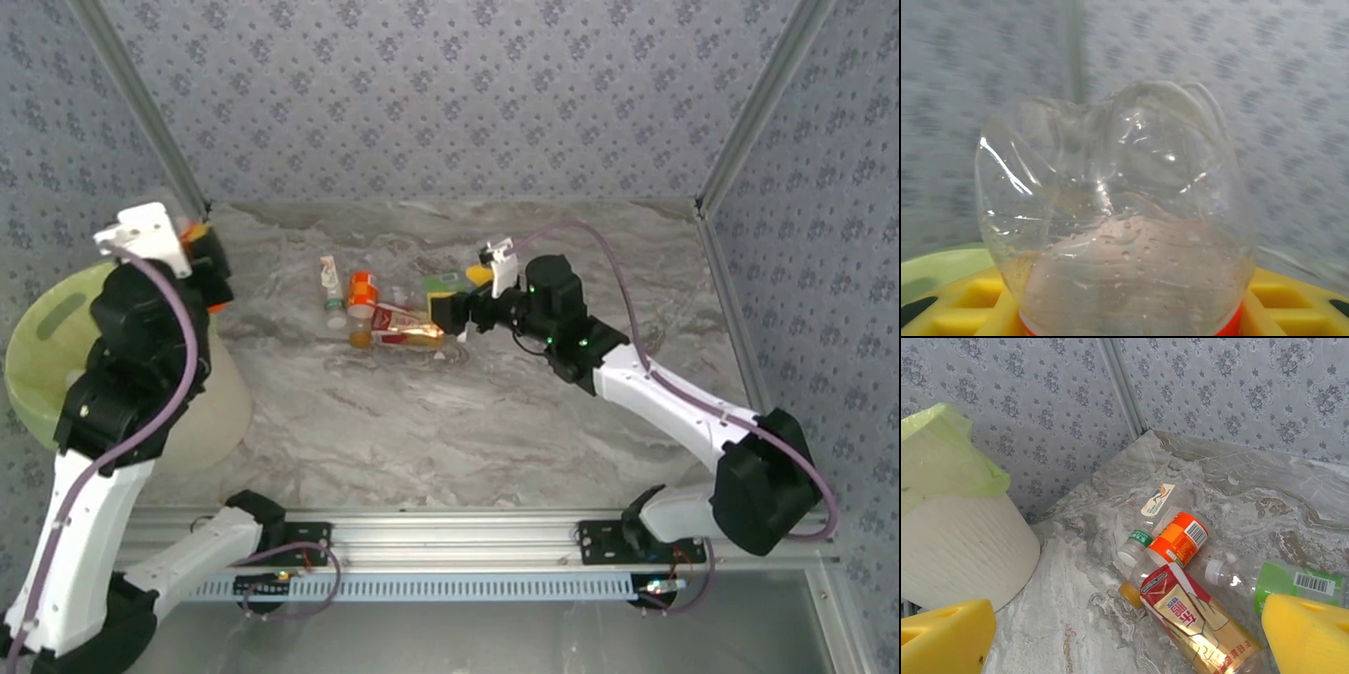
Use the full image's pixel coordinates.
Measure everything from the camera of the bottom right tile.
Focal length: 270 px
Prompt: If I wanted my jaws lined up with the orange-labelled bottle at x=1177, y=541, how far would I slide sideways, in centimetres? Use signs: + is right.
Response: +7.2

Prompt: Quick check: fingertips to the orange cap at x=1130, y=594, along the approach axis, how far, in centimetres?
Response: 21.1

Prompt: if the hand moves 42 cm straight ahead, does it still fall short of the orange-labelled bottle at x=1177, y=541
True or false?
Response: false

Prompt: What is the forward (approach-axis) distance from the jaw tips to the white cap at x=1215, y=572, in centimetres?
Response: 20.2

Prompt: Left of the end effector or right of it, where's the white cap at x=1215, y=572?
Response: right

